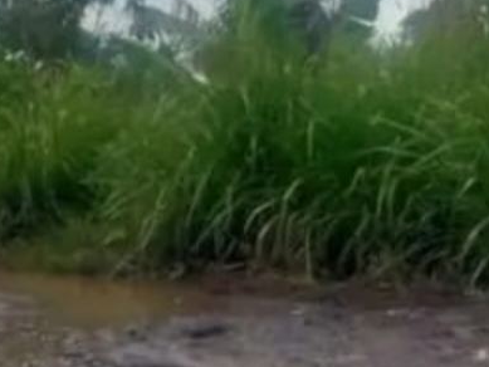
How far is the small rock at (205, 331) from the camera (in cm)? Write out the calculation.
Edge pixels: (183, 333), (229, 327)
Actual span ≈ 22.6 cm
Span in the image = √((229 - 183)² + (333 - 327)²) = 46 px
Focal length ≈ 1980 px
Distance = focal length × actual span / span in the image = 1980 × 22.6 / 46 = 972.8 cm
